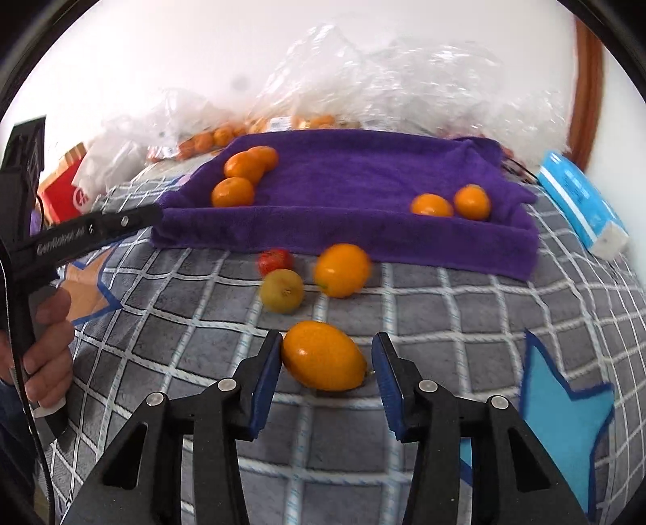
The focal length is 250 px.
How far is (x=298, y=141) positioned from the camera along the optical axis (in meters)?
0.304

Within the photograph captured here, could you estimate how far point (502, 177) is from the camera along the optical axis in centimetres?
20.2

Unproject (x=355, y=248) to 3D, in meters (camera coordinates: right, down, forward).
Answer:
(0.017, -0.017, 0.155)

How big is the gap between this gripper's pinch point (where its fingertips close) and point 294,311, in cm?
3.6

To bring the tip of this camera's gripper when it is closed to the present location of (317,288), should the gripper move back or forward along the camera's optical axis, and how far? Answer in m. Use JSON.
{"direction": "forward", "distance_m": 0.036}

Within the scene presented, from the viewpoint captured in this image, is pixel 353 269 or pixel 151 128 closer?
pixel 353 269

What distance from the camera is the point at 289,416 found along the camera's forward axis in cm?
10.7

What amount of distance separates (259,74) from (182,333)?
1.641 feet

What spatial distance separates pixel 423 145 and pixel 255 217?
0.251 meters

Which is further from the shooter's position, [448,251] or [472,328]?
[448,251]

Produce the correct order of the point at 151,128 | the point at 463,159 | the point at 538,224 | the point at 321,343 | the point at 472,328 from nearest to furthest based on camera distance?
the point at 321,343
the point at 472,328
the point at 538,224
the point at 463,159
the point at 151,128

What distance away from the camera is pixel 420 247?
0.545 ft

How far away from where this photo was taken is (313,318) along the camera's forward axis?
0.493 ft

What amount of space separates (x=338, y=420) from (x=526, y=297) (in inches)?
6.36

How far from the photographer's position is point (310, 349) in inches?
3.95

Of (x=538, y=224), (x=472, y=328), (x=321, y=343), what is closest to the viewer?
(x=321, y=343)

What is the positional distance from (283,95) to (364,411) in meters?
0.452

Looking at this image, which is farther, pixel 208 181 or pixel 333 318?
pixel 208 181

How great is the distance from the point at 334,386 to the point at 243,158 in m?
0.233

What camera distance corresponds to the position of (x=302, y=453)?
94mm

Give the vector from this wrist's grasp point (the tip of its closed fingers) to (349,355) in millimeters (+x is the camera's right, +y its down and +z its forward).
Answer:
(8, -2, -27)

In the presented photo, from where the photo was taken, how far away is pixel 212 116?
14.02 inches

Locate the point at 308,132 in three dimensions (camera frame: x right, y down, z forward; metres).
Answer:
(-0.027, -0.196, 0.300)

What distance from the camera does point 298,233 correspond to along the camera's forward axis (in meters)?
0.173

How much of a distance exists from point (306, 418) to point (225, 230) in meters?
0.145

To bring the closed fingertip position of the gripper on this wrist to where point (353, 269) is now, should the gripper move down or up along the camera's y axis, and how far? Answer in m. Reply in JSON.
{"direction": "up", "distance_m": 0.040}

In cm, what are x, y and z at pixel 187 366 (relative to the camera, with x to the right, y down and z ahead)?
(-8.4, 5.5, 12.5)
